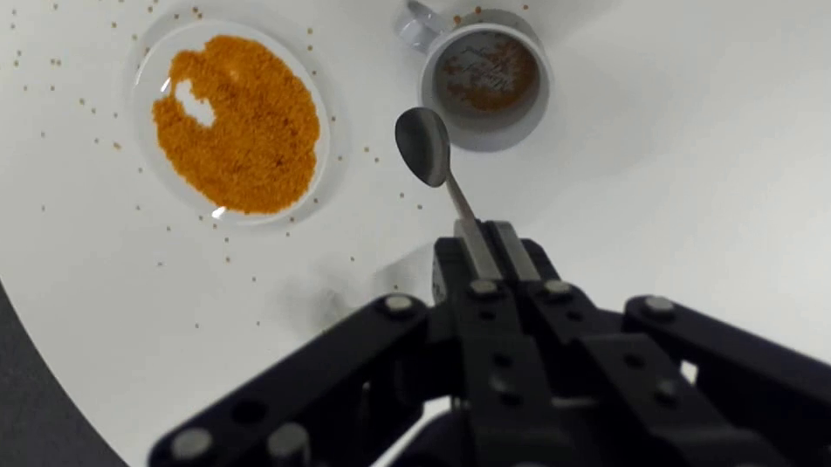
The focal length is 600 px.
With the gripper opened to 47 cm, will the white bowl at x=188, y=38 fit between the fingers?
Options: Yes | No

Yes

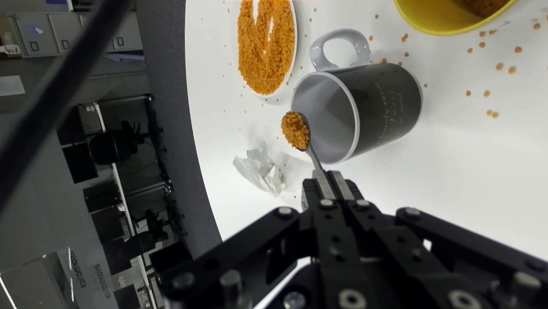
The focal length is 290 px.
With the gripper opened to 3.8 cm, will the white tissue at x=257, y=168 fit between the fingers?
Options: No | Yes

No

